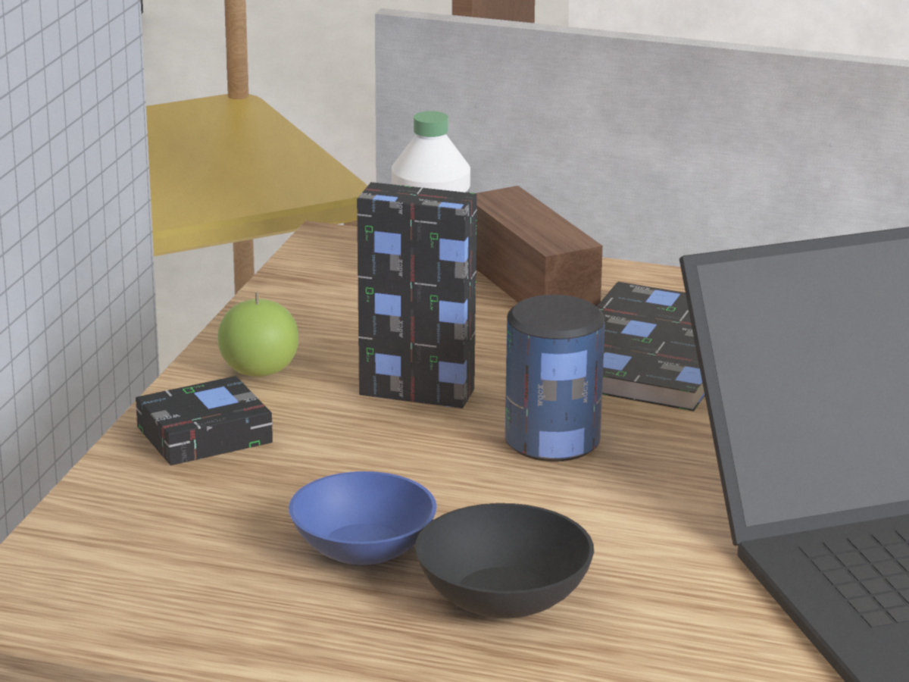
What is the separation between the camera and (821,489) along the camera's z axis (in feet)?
5.59

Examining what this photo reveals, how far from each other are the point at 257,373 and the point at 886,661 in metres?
0.61

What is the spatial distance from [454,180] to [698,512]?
0.44 metres

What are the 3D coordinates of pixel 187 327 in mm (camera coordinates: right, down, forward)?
(-401, -20, 3567)

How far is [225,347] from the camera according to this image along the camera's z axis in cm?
191.7

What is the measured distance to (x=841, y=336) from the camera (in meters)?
1.73

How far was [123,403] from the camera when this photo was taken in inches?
90.44

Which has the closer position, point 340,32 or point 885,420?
point 885,420

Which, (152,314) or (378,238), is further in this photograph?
(152,314)

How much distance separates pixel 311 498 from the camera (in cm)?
170.6

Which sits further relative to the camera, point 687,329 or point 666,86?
point 666,86

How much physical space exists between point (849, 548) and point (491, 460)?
11.49 inches

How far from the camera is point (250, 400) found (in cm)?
184.1

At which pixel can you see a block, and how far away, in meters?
(534, 248), 2.028 meters

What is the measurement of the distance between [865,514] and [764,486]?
80 millimetres

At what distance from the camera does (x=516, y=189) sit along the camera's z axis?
7.058ft

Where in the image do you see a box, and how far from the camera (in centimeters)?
(417, 294), 185.9 centimeters

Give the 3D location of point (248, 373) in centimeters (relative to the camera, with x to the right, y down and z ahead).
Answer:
(-16.6, 2.6, 192.3)

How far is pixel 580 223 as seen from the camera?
7.980 feet
